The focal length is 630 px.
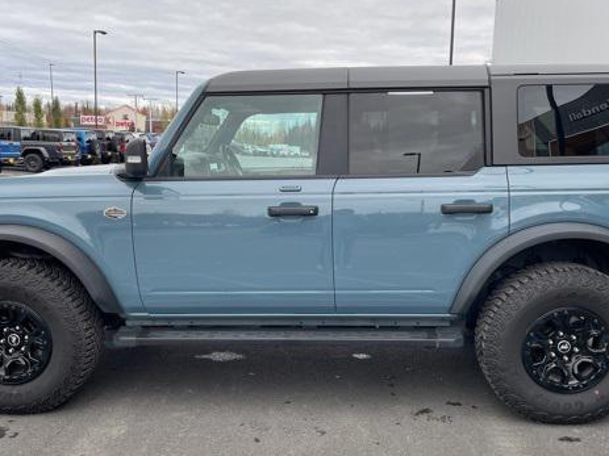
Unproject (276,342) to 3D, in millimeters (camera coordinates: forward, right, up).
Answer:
(3578, -157, -651)

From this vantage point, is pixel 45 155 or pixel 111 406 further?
pixel 45 155

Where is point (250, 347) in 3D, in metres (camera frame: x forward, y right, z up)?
(4.92, -0.42, -0.94)

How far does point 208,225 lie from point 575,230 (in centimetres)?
199

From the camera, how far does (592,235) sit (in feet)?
11.0

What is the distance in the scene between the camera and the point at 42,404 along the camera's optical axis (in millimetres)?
3661

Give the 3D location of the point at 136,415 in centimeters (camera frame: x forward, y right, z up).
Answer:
(369, -99, -111)

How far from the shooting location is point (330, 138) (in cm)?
364

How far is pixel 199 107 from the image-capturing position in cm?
371

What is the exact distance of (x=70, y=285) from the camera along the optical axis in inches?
144

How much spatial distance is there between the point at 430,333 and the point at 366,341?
1.28 feet

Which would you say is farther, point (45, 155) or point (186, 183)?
point (45, 155)

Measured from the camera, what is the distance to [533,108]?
3.55 metres

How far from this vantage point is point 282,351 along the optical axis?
4.82m

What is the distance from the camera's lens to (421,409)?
3.75 m

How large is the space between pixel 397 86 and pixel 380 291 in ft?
3.84

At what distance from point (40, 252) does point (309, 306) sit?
1640 mm

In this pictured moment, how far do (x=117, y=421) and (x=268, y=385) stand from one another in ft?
3.24

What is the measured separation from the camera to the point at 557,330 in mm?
3459

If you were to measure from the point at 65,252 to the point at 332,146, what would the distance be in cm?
162
